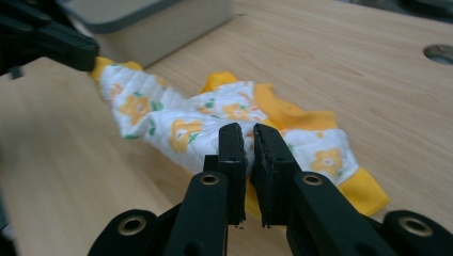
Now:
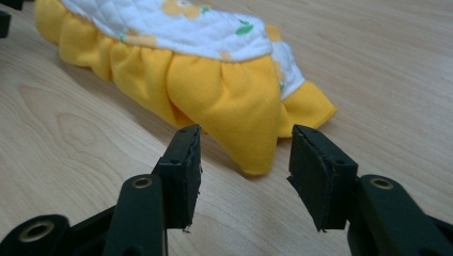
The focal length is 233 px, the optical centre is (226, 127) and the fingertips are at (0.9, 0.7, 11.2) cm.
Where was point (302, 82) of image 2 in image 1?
[357, 169]
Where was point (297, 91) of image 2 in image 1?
[352, 177]
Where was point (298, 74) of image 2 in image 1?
[353, 160]
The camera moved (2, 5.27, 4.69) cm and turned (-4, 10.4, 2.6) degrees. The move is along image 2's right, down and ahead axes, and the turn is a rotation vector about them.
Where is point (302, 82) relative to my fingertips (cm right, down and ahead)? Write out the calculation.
Match in image 1: (357, 169)
Lens distortion: small
Without the rotation = (357, 169) rotated by (4, -10.4, -2.6) degrees = (306, 145)
Parallax in y = 145 - 82 = 63 px
Pixels from centre = 145 - 127 = 18 px
Depth = (focal length · move down - pixels from centre · move ahead) / parallax = (233 · 5.27 - 18 · 4.69) / 63 = (1227.91 - 84.42) / 63 = 1143.49 / 63 = 18.2 cm
Right of the camera = (x - centre x) · depth / focal length = (302 - 226) · 18.2 / 233 = 5.9 cm
Down from the camera = (y - centre y) · depth / focal length = (82 - 127) · 18.2 / 233 = -3.5 cm
Offset = (right, down, depth) - fingertips = (5.9, -3.5, 18.2) - (0.9, 0.7, 11.2) = (5.0, -4.2, 7.0) cm
Between the fingers? no
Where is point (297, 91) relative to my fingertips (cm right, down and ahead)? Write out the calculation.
Match in image 1: (352, 177)
Lens distortion: small
Without the rotation = (352, 177) rotated by (4, -10.4, -2.6) degrees = (302, 153)
Parallax in y = 153 - 91 = 62 px
Pixels from centre = 153 - 127 = 26 px
Depth = (focal length · move down - pixels from centre · move ahead) / parallax = (233 · 5.27 - 26 · 4.69) / 62 = (1227.91 - 121.94) / 62 = 1105.97 / 62 = 17.8 cm
Right of the camera = (x - centre x) · depth / focal length = (297 - 226) · 17.8 / 233 = 5.4 cm
Down from the camera = (y - centre y) · depth / focal length = (91 - 127) · 17.8 / 233 = -2.8 cm
Offset = (right, down, depth) - fingertips = (5.4, -2.8, 17.8) - (0.9, 0.7, 11.2) = (4.5, -3.5, 6.6) cm
Between the fingers? no
